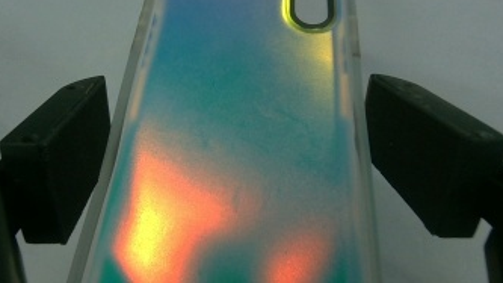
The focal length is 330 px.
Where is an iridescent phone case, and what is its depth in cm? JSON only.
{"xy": [233, 200], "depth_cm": 7.6}
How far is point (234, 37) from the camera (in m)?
0.101
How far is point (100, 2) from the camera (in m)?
0.219
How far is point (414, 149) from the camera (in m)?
0.078
